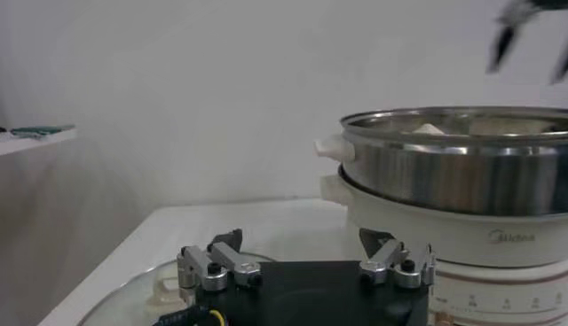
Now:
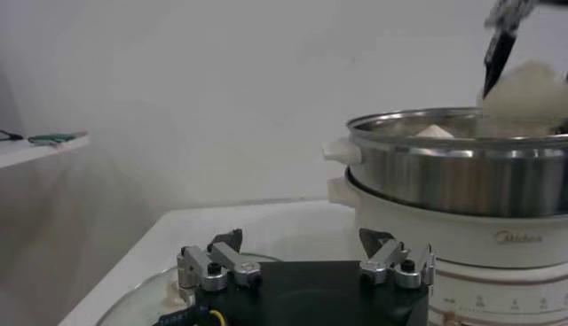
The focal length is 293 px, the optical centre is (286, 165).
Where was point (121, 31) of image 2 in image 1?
[111, 22]
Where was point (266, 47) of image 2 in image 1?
[260, 42]
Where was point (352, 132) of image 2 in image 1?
[346, 128]
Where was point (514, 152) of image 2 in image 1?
[508, 150]
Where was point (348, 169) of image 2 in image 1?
[341, 166]
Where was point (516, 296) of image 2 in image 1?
[509, 295]
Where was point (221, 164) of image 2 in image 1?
[212, 161]
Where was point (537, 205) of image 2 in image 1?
[531, 204]
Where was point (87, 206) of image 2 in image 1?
[73, 202]
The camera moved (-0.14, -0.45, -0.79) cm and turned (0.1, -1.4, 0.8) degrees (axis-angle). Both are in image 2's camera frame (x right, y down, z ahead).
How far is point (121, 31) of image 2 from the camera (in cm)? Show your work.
In image 1: (111, 22)
Lens distortion: small
Corrected for the turn = (111, 22) rotated by (-0.1, 1.4, -0.8) degrees = (119, 27)
Disparity in y = 27 - 31 = -4 px, too small to triangulate
Estimated depth ≈ 61.3 cm
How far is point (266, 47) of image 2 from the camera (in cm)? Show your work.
In image 1: (260, 42)
Lens distortion: small
Corrected for the turn = (260, 42) rotated by (-0.1, 1.4, -0.8) degrees = (266, 43)
Disparity in y = 43 - 47 = -4 px, too small to triangulate
Estimated depth ≈ 62.1 cm
